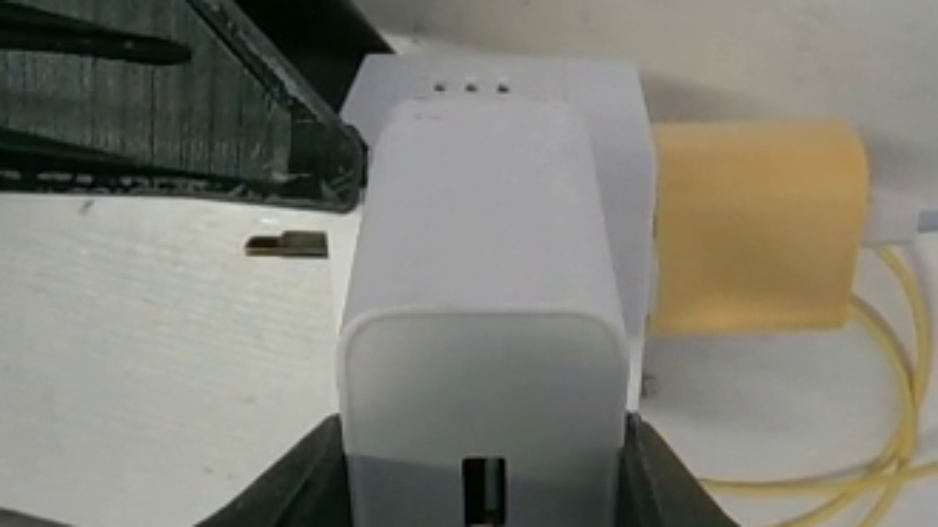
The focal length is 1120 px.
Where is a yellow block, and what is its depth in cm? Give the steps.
Pixel: (762, 200)
Edge pixels: (761, 123), (761, 331)
Apparent span = 331 - 123 = 208 px
Actual span: about 4.4 cm
Distance = focal length * actual span / apparent span = 1120 * 4.4 / 208 = 23.7 cm
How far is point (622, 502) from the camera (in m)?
0.126
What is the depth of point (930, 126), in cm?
29.4
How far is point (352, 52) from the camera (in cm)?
24.6
